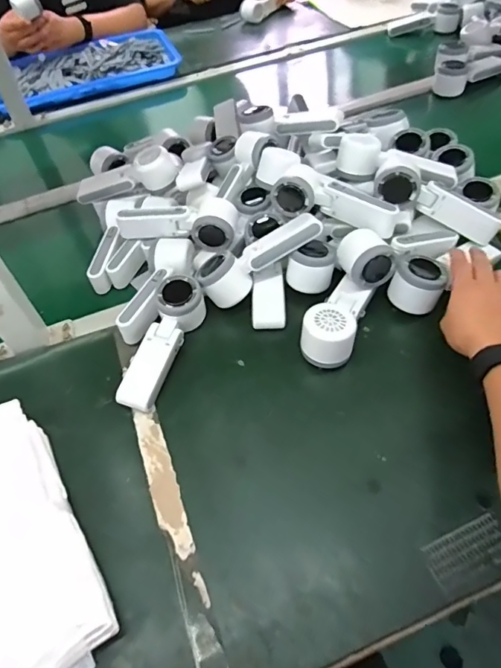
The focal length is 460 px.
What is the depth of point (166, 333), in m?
0.530
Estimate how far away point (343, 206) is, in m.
0.573
